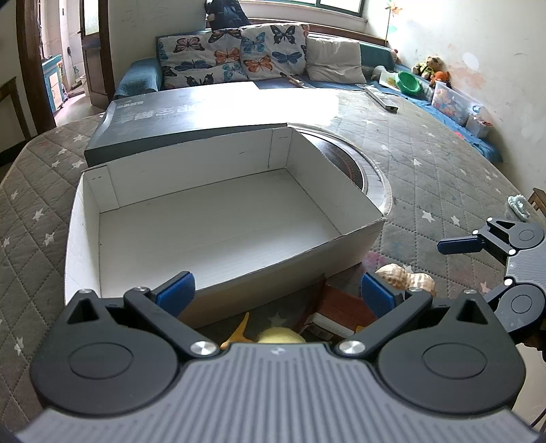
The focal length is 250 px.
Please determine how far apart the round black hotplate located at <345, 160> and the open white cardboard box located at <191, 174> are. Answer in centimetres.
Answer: 25.3 cm
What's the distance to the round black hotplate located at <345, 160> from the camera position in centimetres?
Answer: 41.6 cm
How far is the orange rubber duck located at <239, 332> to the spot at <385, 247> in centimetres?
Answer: 20.2 cm
